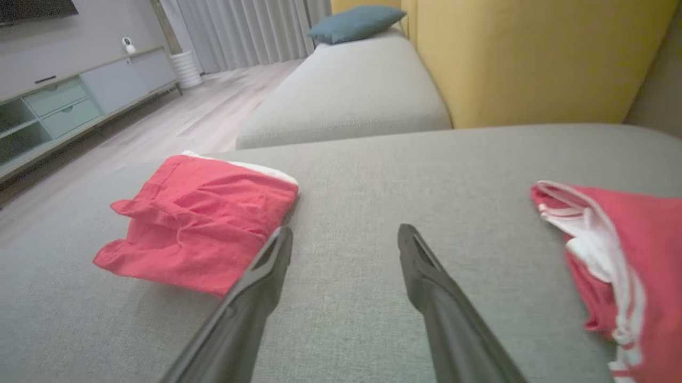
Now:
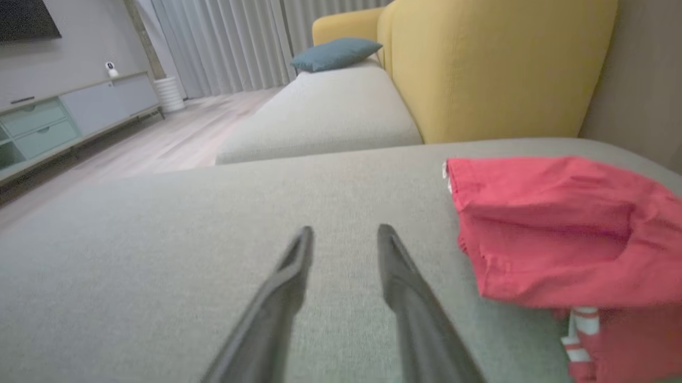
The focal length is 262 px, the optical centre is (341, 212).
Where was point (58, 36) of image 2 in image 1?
[75, 12]
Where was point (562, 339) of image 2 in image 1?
[610, 364]
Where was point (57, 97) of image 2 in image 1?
[78, 75]
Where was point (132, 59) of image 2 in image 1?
[148, 33]
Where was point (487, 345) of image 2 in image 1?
[529, 365]
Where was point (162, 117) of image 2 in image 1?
[180, 93]
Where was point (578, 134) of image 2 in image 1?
[626, 117]
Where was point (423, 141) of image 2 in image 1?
[452, 124]
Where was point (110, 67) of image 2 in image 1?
[126, 43]
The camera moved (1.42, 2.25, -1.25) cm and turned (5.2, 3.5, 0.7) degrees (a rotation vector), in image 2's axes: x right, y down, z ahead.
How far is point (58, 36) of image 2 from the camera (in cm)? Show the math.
Match in image 1: (75, 12)
Lens distortion: too large to triangulate
Estimated depth: about 199.9 cm
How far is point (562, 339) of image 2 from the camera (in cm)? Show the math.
Match in image 1: (610, 364)
Lens distortion: too large to triangulate
Estimated depth: about 16.5 cm
